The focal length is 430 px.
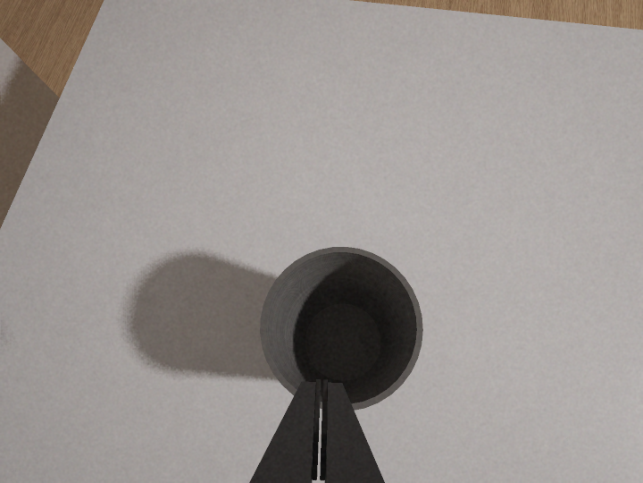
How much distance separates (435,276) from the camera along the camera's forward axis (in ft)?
0.999

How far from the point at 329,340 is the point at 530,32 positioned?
306 millimetres

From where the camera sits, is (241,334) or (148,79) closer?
(241,334)

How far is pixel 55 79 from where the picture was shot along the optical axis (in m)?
1.166

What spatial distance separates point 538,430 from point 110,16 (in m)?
0.480

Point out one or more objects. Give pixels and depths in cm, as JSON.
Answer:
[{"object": "cup", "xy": [342, 325], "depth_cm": 29.3}]

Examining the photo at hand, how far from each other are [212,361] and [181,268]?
0.235 ft

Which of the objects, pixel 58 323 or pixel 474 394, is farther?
pixel 58 323

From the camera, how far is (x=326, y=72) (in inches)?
14.40

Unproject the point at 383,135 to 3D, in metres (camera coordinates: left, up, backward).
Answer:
(-0.049, 0.084, -0.343)

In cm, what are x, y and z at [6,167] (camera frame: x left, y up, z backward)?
(44.0, 10.3, -60.7)

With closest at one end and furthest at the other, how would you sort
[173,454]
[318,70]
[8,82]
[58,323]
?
[173,454], [58,323], [318,70], [8,82]

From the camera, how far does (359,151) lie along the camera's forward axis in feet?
1.115

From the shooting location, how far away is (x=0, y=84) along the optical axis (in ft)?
1.890

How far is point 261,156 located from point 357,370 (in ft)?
0.582

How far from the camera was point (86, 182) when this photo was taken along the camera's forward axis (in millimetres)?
346

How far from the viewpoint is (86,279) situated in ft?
1.048

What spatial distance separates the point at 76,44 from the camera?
120.1cm
